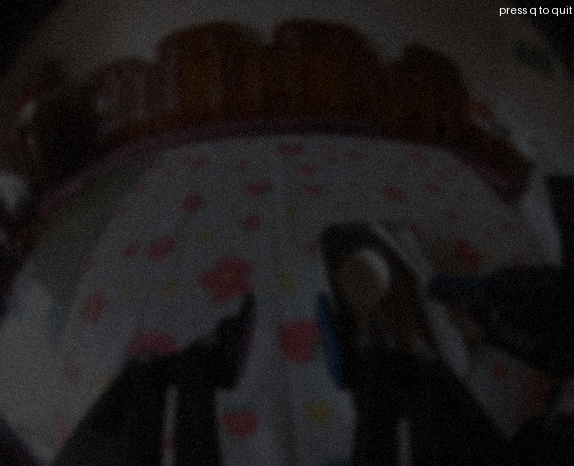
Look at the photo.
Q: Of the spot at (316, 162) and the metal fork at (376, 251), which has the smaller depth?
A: The metal fork at (376, 251)
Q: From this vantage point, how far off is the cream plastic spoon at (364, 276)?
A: 8.7 in
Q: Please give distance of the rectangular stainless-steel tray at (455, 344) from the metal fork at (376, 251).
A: 5.9 in
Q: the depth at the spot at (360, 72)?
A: 37.1 in
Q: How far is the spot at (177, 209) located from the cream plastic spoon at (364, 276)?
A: 12.7 in
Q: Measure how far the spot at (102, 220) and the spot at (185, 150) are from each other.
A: 12.5 in
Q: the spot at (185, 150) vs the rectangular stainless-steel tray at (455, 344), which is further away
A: The spot at (185, 150)
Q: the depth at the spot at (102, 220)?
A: 13.7 in
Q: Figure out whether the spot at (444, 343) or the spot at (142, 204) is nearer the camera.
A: The spot at (444, 343)
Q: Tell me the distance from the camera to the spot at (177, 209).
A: 14.1 in
